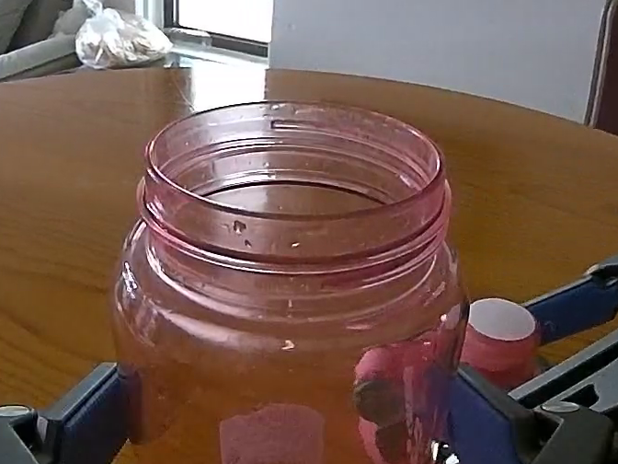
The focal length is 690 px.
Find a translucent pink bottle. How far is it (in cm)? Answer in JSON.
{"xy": [290, 298], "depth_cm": 10.8}
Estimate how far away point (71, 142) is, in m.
0.511
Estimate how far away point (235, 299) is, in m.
0.109
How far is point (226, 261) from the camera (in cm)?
10.7
